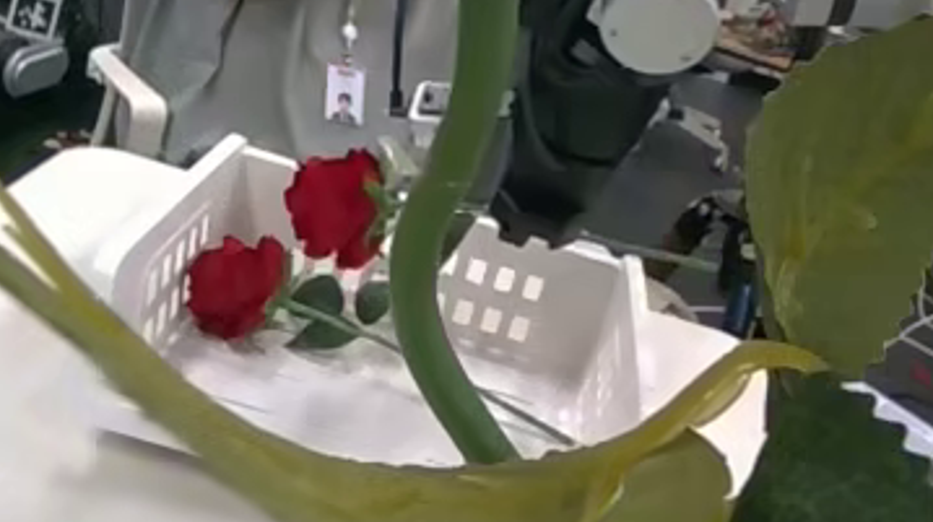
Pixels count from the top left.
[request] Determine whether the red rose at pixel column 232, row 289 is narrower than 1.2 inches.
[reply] no
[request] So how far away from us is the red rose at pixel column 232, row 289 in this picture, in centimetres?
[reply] 74.9 centimetres
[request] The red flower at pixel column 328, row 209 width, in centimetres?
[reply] 6.2 centimetres
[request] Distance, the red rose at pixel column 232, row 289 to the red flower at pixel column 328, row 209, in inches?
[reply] 4.3 inches
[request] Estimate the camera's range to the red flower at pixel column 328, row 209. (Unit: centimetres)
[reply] 70.8 centimetres
